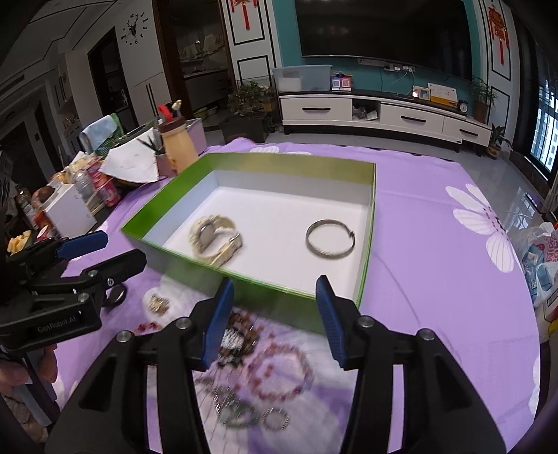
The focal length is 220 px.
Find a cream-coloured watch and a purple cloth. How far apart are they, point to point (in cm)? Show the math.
Cream-coloured watch: pixel (204, 229), depth ≈ 25.8 cm
Purple cloth: pixel (432, 275), depth ≈ 19.7 cm
Offset in the image plane ≈ 27.7 cm
Depth offset = 25.8 − 19.7 = 6.1 cm
Straight-line distance = √(offset in the image plane² + depth offset²) = √(27.7² + 6.1²) = 28.4 cm
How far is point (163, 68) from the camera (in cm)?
178.0
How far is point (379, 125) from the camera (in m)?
1.486
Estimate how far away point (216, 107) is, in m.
3.136
